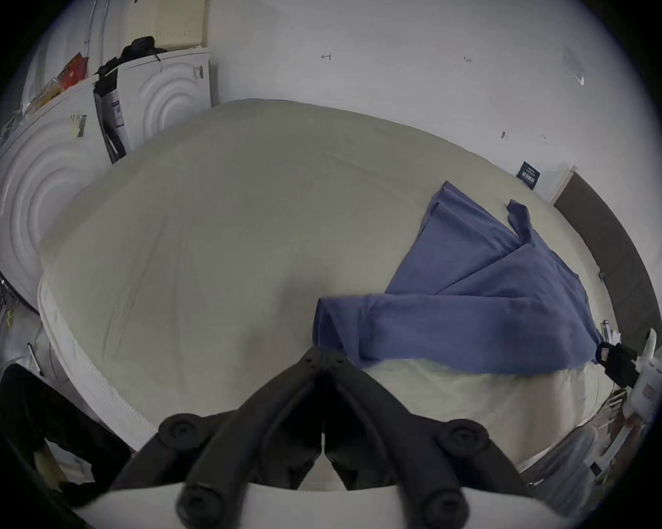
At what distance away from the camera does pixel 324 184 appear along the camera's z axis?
27.8 cm

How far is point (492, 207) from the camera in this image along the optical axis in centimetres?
35.6

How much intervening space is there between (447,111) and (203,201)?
3.597 feet

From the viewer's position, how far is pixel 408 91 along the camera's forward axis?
68.3cm

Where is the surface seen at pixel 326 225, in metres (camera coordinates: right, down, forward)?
(-0.005, -0.044, 0.228)

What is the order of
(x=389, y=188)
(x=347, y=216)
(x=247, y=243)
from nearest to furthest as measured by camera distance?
1. (x=247, y=243)
2. (x=347, y=216)
3. (x=389, y=188)

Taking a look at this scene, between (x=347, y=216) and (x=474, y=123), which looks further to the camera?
(x=474, y=123)

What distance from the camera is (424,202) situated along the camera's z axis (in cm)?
29.4

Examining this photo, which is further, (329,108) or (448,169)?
(329,108)

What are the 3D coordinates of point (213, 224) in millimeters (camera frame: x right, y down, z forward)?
(-135, -47, 208)

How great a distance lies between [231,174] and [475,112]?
1.134 m

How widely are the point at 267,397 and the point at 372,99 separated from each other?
1106 mm

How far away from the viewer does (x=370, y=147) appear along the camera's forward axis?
1.378 ft

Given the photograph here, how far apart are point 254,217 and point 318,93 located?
3.127 feet

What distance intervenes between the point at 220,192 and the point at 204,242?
9.1cm

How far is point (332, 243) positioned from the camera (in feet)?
0.705

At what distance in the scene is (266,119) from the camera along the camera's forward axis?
50.0cm

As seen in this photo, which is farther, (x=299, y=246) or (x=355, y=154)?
(x=355, y=154)

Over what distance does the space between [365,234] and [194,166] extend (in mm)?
318

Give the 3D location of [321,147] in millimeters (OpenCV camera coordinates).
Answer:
(-19, -240, 373)

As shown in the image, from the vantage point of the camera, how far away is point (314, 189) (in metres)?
0.268

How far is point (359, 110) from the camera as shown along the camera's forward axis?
803 mm

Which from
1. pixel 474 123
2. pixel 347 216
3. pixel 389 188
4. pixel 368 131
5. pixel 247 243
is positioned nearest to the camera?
pixel 247 243
